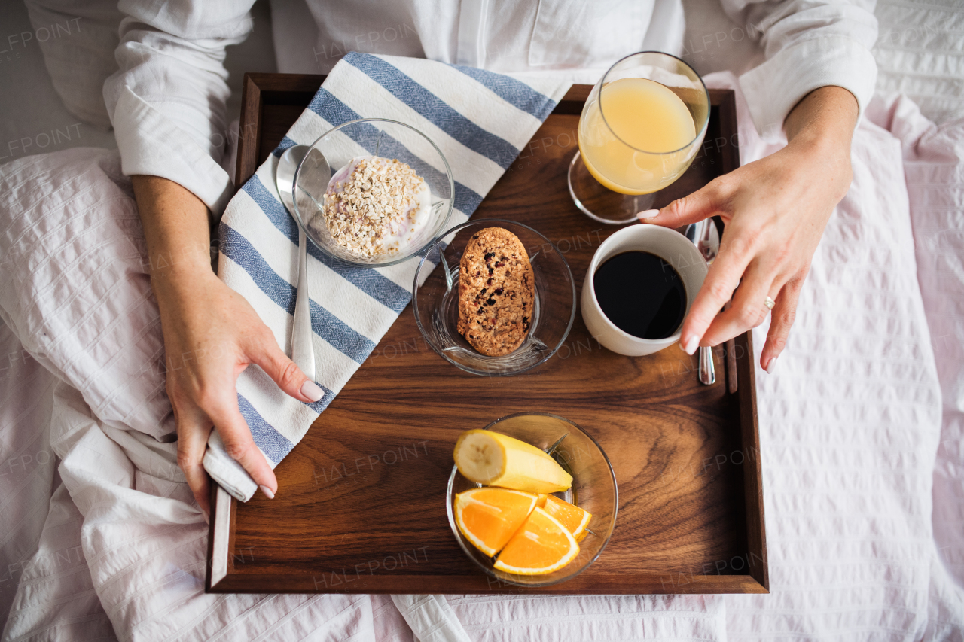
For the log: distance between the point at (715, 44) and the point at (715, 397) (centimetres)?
37.9cm
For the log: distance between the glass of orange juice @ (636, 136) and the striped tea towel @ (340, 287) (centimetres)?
24.3cm
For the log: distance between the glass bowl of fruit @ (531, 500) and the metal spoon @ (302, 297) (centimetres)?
21.9cm
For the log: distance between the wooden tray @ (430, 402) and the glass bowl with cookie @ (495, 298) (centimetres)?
9.0cm
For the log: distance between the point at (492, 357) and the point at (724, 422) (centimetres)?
18.2cm
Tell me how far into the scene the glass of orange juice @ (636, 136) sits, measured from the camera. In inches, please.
17.8in
